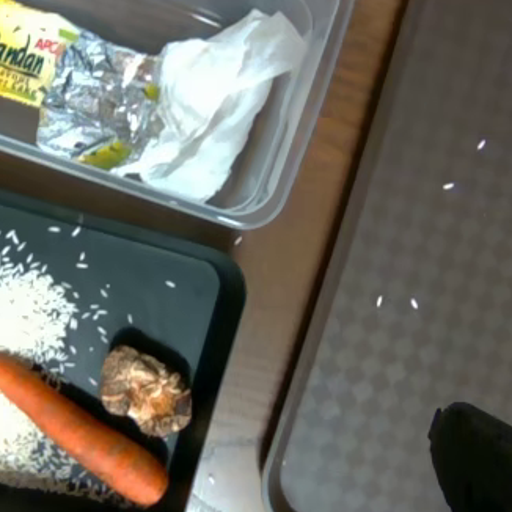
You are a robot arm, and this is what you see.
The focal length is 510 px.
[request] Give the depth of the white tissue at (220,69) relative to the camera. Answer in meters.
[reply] Approximately 0.282 meters.
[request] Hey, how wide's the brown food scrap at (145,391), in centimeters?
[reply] Approximately 3.6 centimeters.
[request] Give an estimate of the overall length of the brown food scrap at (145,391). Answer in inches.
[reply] Approximately 2.4 inches.
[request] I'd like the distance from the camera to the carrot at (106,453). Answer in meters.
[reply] Approximately 0.301 meters.
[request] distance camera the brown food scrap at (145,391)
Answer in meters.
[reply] Approximately 0.305 meters.
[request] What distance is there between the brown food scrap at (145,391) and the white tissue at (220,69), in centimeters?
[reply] Approximately 19.1 centimeters.
